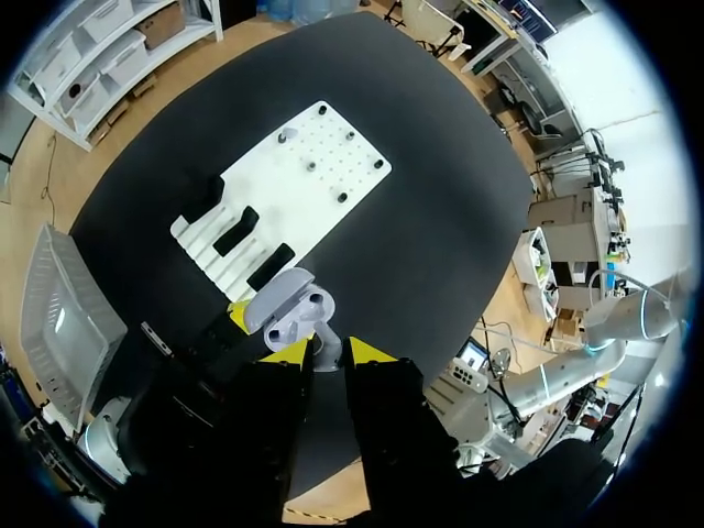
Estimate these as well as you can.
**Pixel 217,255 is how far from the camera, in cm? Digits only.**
26.7

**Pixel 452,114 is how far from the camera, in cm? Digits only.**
38.1

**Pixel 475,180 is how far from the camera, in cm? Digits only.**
38.7

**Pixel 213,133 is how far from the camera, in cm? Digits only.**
27.0

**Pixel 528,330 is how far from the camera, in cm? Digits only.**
139.9

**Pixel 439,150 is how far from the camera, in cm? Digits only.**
36.4

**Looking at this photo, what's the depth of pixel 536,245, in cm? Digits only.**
119.0

